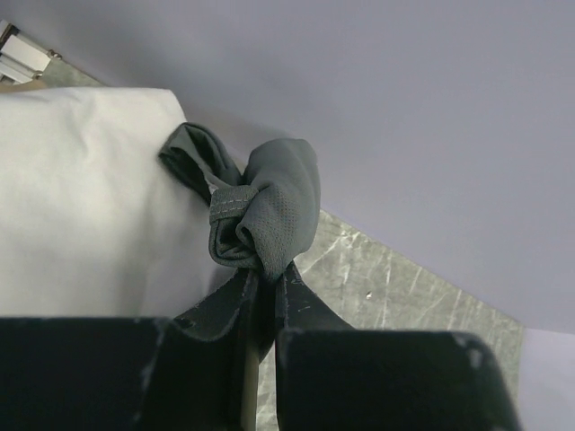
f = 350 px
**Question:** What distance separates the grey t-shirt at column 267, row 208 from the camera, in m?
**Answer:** Approx. 0.14 m

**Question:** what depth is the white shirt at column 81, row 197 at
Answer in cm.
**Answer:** Approx. 25 cm

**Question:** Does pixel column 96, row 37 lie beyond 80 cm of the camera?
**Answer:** No

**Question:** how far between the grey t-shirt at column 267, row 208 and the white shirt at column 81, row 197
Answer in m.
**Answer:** Approx. 0.18 m

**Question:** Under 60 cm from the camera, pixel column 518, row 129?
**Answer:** Yes

